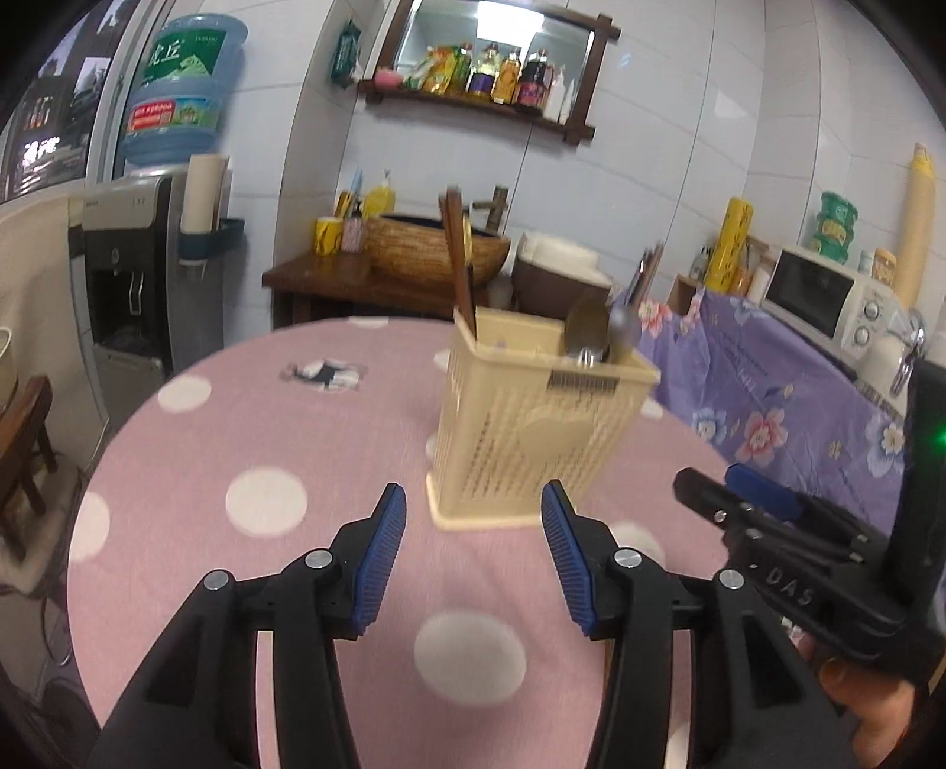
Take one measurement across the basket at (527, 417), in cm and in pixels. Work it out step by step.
Physical span: about 17.1 cm
Edge pixels: (526, 525), (561, 323)
Apparent span = sqrt((561 - 526)^2 + (525 - 323)^2) = 205 px
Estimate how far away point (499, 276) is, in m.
1.093
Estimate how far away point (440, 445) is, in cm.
28.3
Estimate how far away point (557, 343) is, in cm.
28.1
